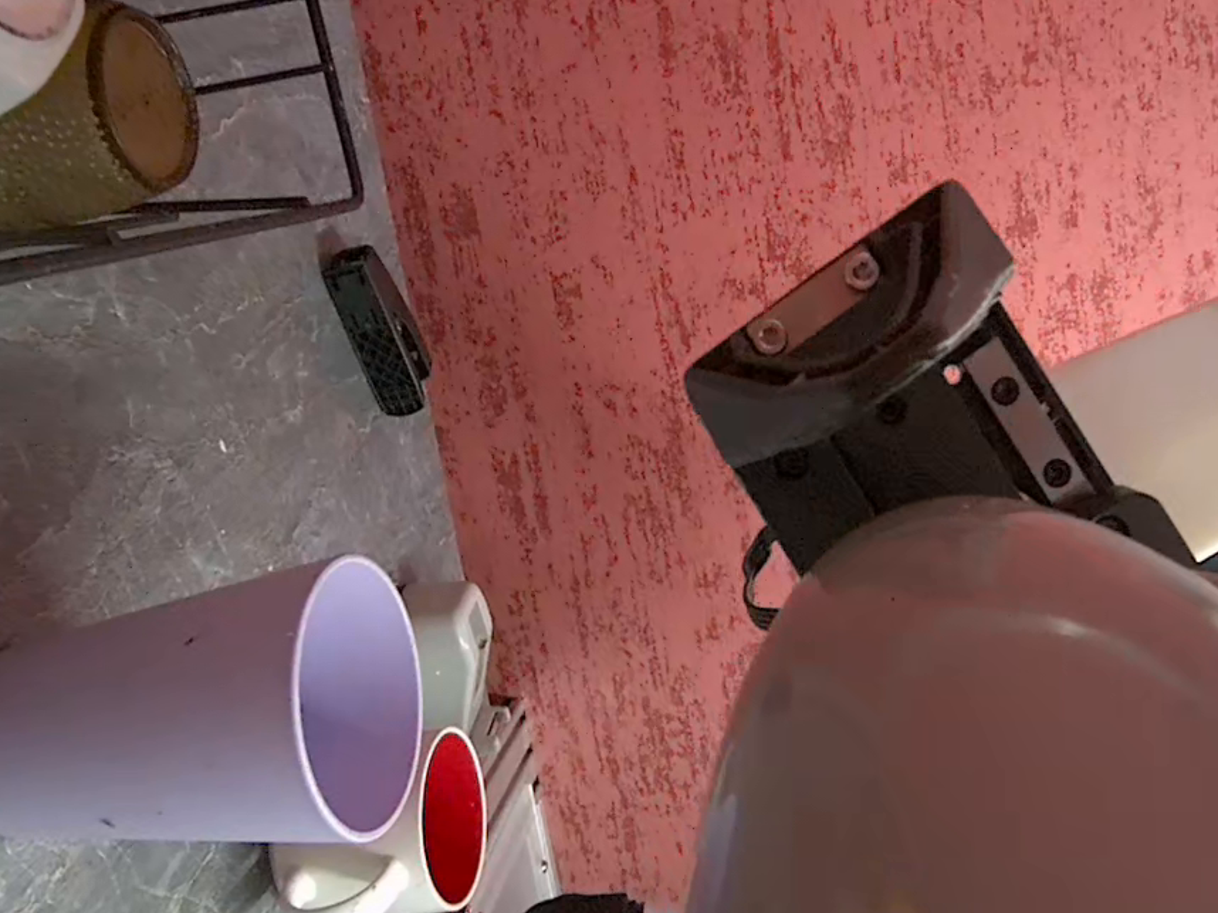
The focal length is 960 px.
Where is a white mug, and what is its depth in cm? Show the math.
Position in the image: (403, 876)
Edge pixels: (271, 861), (485, 811)
Span in the image = sqrt((485 - 271)^2 + (861 - 811)^2) = 220 px
Actual span ≈ 10.7 cm
Distance = focal length * actual span / span in the image = 960 * 10.7 / 220 = 46.7 cm
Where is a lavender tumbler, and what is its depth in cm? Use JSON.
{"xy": [213, 716], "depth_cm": 28.3}
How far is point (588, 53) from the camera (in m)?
0.745
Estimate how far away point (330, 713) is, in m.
0.351
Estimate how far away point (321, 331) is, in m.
0.587
